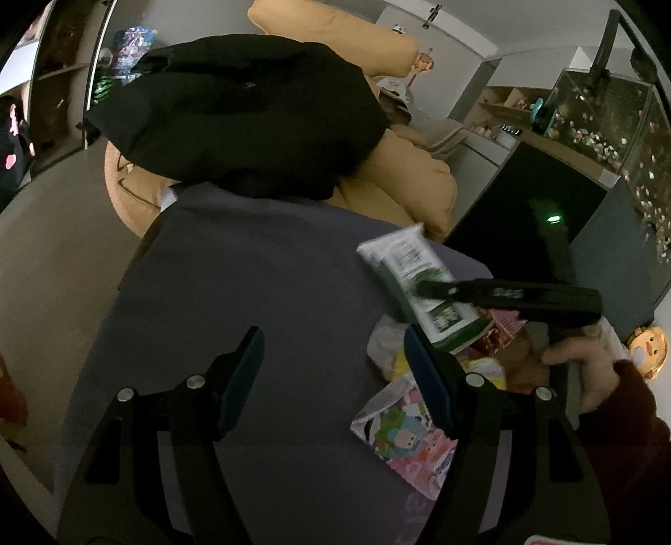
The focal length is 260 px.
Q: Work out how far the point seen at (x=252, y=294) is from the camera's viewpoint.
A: about 213 mm
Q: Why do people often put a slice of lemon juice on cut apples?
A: The acid in lemon juice slows the browning of the cut fruit.
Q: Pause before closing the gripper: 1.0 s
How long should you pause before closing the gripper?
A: 1.0 seconds
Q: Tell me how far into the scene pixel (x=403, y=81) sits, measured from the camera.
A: about 3144 mm
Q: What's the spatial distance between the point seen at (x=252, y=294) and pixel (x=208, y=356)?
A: about 70 mm
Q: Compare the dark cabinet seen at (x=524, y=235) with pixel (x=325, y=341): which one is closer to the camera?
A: pixel (x=325, y=341)
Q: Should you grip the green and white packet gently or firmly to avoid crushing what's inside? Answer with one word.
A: Gently
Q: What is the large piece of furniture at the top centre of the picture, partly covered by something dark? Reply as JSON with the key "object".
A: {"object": "armchair"}
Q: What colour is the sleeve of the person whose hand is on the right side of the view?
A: The sleeve is a dark reddish brown.
